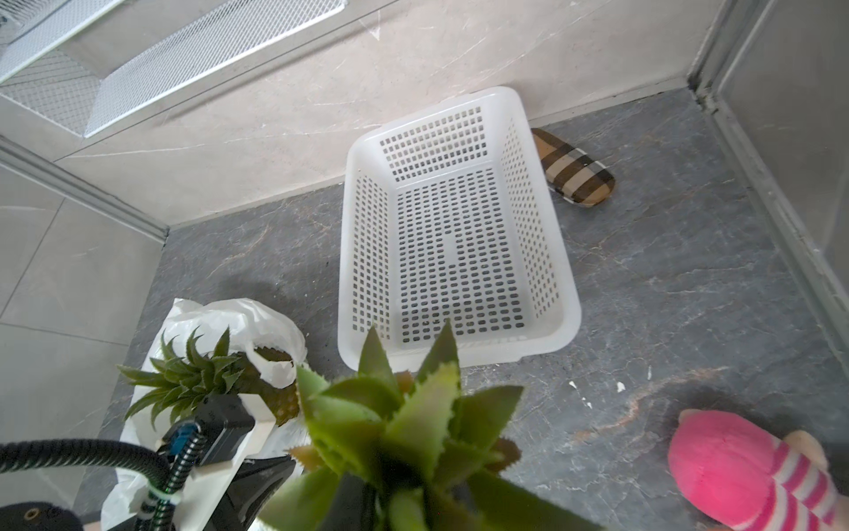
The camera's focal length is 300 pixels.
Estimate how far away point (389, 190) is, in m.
0.535
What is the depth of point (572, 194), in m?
0.404
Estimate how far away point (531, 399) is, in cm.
35.9
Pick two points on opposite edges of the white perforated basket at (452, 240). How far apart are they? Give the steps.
True span ≈ 26.6 cm
Edges: (340, 265), (553, 211)
Apparent span = √((553 − 340)² + (265 − 211)²) = 220 px
